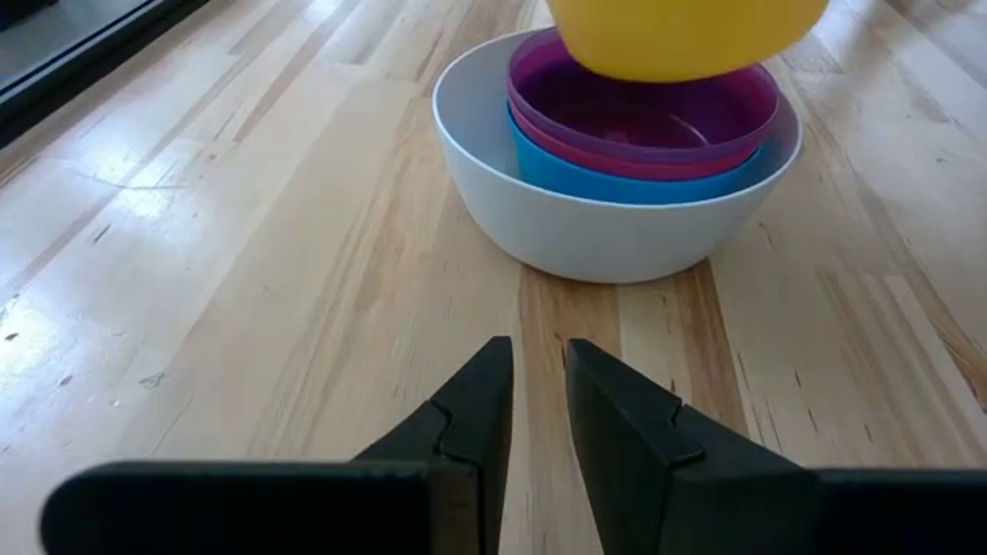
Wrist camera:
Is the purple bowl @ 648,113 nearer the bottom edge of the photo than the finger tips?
no
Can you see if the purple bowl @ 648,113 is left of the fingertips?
no
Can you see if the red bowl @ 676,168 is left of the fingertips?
no
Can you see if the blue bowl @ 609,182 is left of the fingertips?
no
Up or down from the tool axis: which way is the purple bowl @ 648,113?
up
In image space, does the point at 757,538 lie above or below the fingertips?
below
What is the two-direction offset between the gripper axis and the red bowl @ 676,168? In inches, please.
right 2.2 inches / up 1.2 inches
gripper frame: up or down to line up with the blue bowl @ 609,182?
up
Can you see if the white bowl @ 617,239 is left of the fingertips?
no
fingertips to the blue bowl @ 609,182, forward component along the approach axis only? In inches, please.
about 3.9 inches
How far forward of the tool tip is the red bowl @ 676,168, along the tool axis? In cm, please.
about 9.5 centimetres
